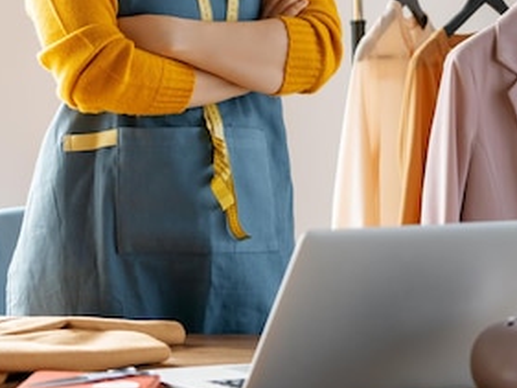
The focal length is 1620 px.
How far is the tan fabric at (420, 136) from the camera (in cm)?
288.5
